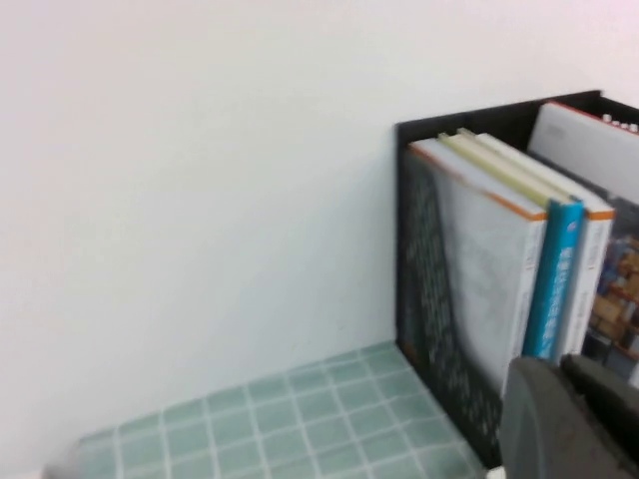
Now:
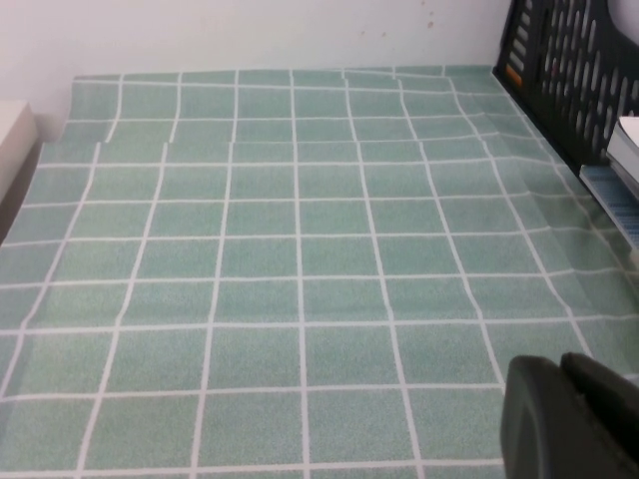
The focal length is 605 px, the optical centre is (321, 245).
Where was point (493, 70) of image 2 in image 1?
[395, 342]
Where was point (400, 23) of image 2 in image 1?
[320, 332]
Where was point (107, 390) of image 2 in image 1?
out of view
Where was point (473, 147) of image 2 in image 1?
[398, 440]
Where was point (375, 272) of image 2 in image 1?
out of view
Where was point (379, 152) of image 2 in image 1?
[330, 461]
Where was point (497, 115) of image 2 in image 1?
[408, 395]
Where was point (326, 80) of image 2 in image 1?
[274, 388]
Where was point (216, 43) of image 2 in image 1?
[184, 385]
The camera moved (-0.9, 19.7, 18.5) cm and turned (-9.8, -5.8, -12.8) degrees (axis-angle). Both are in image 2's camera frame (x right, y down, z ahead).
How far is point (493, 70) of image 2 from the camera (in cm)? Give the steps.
Match in image 1: (395, 342)
Lens distortion: small
Corrected for the turn = (395, 342) rotated by (9.8, 5.8, 12.8) degrees = (444, 260)
Disparity in y = 260 - 70 = 190 px
Pixels from centre = 260 - 245 = 15 px
Depth = (focal length · move down - pixels from centre · move ahead) / disparity = (605 · 19.7 - 15 · 18.5) / 190 = (11918.5 - 277.5) / 190 = 11641 / 190 = 61.3 cm
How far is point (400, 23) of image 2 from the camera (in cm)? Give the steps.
Match in image 1: (320, 332)
Lens distortion: small
Corrected for the turn = (320, 332) rotated by (9.8, 5.8, 12.8) degrees = (373, 233)
Disparity in y = 233 - 23 = 210 px
Pixels from centre = 233 - 245 = -12 px
Depth = (focal length · move down - pixels from centre · move ahead) / disparity = (605 · 19.7 - (-12) · 18.5) / 210 = (11918.5 - (-222)) / 210 = 12140.5 / 210 = 57.8 cm
